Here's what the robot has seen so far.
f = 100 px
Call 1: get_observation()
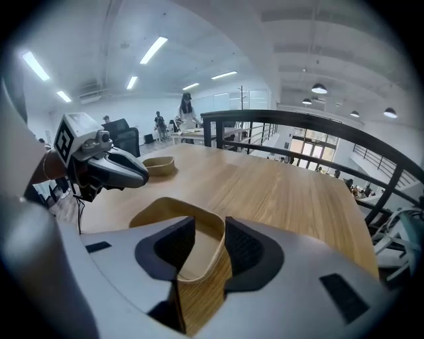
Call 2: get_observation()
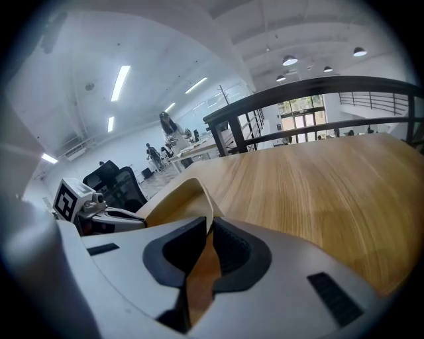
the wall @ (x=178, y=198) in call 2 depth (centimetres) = 17.3
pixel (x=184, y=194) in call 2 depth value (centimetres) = 17.2
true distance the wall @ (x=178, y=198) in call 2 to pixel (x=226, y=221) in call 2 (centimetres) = 11.1
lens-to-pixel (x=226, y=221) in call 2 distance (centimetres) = 9.2
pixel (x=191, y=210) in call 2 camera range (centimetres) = 16.0
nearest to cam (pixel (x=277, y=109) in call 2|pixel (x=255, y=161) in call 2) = pixel (x=255, y=161) in call 2
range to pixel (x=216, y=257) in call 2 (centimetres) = 14.0
